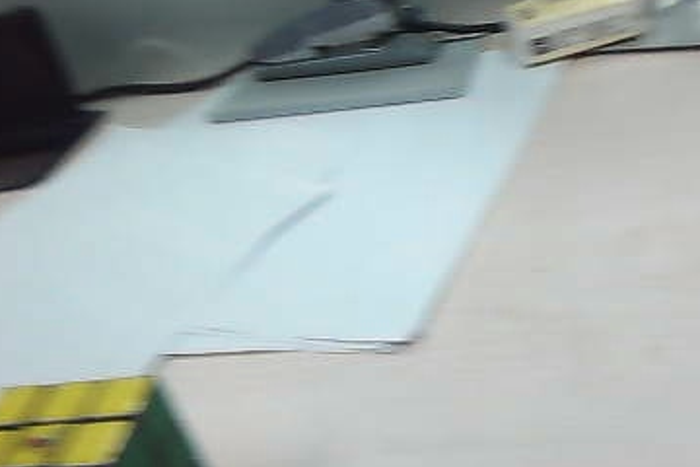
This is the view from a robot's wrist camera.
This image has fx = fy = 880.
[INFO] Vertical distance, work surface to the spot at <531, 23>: 2.8 cm
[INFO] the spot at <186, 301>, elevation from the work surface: 0.0 cm
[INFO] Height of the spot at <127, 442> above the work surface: 5.4 cm
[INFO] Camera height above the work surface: 22.0 cm
